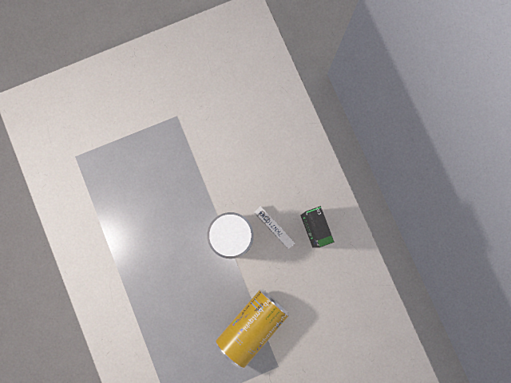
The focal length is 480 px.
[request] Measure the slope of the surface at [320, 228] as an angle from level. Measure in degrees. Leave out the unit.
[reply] 0
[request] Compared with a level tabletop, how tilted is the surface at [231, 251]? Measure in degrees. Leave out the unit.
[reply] 1
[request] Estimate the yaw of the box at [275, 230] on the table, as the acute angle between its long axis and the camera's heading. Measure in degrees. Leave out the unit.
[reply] 46
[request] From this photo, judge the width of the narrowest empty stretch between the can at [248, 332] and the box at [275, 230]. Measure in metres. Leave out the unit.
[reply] 0.082
